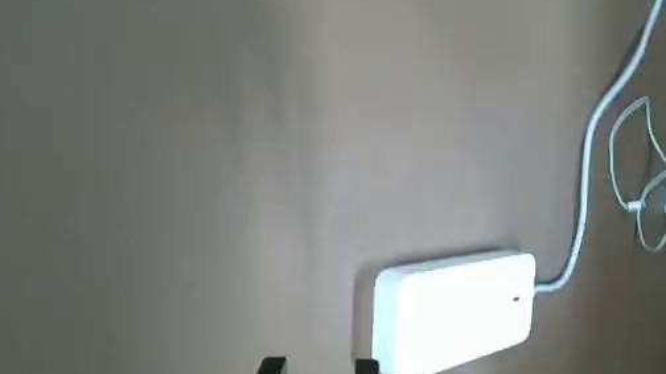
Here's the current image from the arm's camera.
the phone charger at pixel <444, 312> how wide
Options: 0.182 m | 0.092 m | 0.047 m | 0.360 m

0.092 m

please estimate depth for the phone charger at pixel <444, 312>
Options: 0.419 m | 0.793 m | 1.502 m

0.419 m

